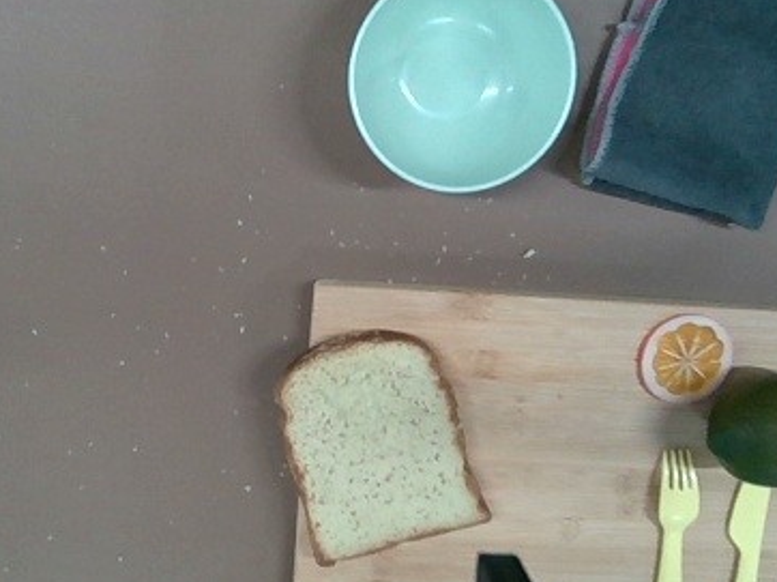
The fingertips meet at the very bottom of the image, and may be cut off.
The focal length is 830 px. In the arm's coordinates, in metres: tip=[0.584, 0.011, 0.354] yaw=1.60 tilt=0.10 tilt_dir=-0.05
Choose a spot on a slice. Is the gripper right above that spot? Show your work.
Slice: at (365, 400)
Where the gripper would land: (273, 241)
Gap right in the picture: about 0.054 m
Gap up in the picture: about -0.094 m
Picture right, in the arm's axes = (cos(yaw), sin(yaw)) = (cos(1.60), sin(1.60)) = (-0.029, 1.000)
Picture up, in the arm's axes = (-sin(yaw), cos(yaw)) = (-1.000, -0.029)
Move = gap right * picture right + gap up * picture up = 0.054 * (-0.029, 1.000) + (-0.094) * (-1.000, -0.029) = (0.092, 0.057) m
New position = tip + move = (0.584, 0.011) + (0.092, 0.057) = (0.676, 0.068) m
Distance to move = sqrt(0.092^2 + 0.057^2) = 0.108 m
Lined up (within 0.02 m)? 0.108 >= 0.02, so no
